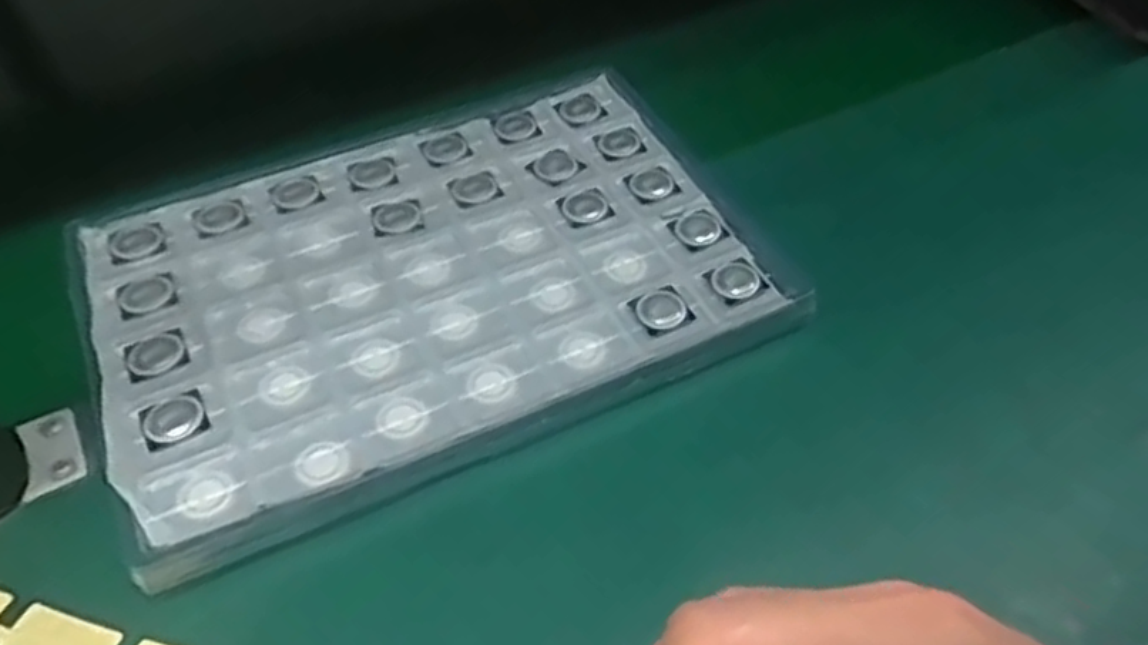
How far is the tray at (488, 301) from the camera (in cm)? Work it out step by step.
Edge pixels: (102, 474), (747, 220)
Physical span: about 34.7 cm
Apparent span = sqrt((747 - 102)^2 + (474 - 220)^2) = 693 px
Focal length: about 880 px
Distance from the camera = focal length * physical span / apparent span = 880 * 34.7 / 693 = 44.1 cm
